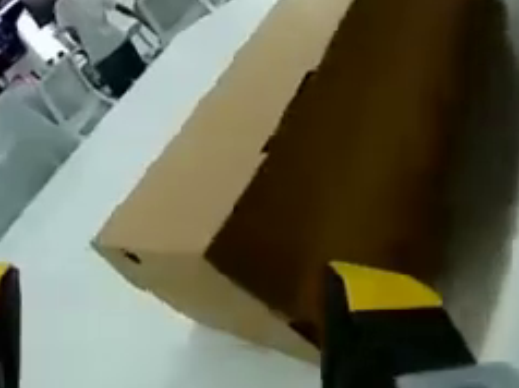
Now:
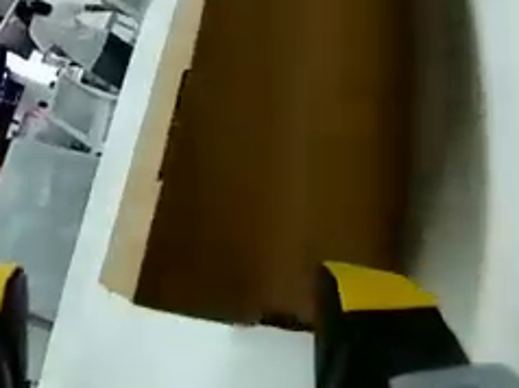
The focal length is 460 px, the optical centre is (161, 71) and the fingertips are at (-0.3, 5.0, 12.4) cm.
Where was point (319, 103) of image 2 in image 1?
[384, 154]
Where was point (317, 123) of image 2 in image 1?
[377, 169]
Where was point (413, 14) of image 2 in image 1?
[471, 115]
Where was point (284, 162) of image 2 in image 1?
[343, 192]
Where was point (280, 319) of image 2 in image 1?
[292, 329]
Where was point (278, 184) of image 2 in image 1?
[332, 208]
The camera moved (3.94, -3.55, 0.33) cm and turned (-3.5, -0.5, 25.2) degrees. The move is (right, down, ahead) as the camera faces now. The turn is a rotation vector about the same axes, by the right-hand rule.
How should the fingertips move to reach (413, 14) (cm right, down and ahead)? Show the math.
Same point in image 1: (471, 115)
Lens distortion: too large to triangulate
Depth ≈ 22.1 cm
Right of the camera ≈ 13.6 cm
Down from the camera ≈ -3.1 cm
From the fingertips = (right, down, depth) − fingertips = (13.6, -3.1, 22.1) − (-0.3, 5.0, 12.4) = (13.9, -8.1, 9.7) cm
Is that point where the fingertips would close? no
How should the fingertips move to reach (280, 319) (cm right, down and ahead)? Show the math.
Same point in image 1: (292, 329)
Lens distortion: too large to triangulate
Depth ≈ 14.0 cm
Right of the camera ≈ 4.1 cm
Down from the camera ≈ 8.7 cm
From the fingertips = (right, down, depth) − fingertips = (4.1, 8.7, 14.0) − (-0.3, 5.0, 12.4) = (4.4, 3.7, 1.6) cm
Is that point where the fingertips would close? no
